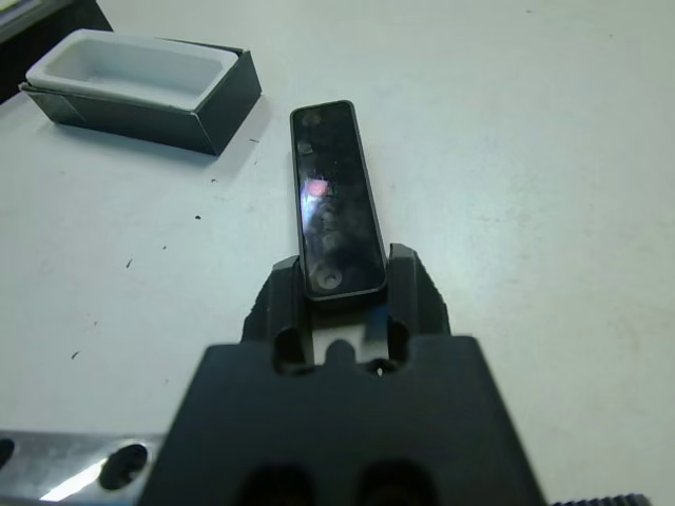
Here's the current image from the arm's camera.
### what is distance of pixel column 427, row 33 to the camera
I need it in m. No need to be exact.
0.18

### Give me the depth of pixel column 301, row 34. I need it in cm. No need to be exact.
19

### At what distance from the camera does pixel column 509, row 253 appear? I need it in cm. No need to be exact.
12

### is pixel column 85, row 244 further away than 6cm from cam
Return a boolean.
True

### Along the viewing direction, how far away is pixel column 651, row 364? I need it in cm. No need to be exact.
10

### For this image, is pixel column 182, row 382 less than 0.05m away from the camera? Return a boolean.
False

